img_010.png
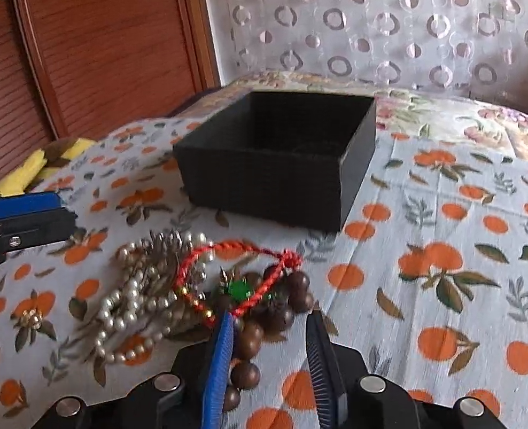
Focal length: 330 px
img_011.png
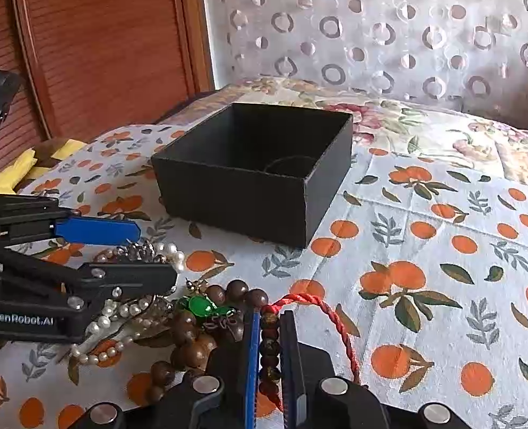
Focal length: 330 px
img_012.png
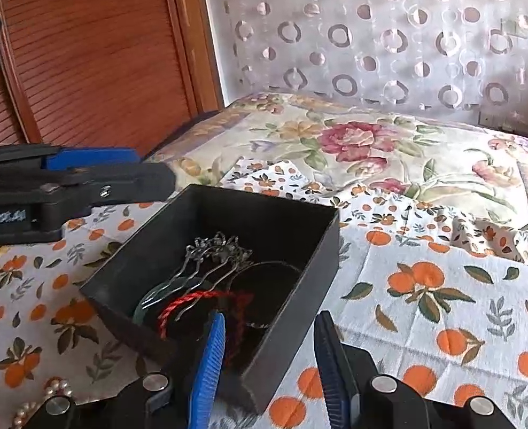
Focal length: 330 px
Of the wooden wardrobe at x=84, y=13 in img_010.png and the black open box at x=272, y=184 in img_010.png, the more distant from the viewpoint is the wooden wardrobe.
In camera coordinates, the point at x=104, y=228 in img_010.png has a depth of 264mm.
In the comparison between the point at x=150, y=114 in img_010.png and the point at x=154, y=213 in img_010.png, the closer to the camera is the point at x=154, y=213 in img_010.png.
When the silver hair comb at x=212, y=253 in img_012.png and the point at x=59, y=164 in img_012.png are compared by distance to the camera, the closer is the point at x=59, y=164 in img_012.png.
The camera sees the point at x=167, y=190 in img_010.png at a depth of 297mm.
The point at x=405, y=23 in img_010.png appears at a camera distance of 1592mm.
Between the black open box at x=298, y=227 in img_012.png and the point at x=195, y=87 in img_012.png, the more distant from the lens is the point at x=195, y=87 in img_012.png.
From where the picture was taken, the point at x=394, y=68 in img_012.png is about 1698mm away.
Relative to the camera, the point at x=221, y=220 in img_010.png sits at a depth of 248mm.
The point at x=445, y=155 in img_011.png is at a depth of 873mm.
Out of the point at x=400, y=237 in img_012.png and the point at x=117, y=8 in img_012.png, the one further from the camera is the point at x=117, y=8 in img_012.png.
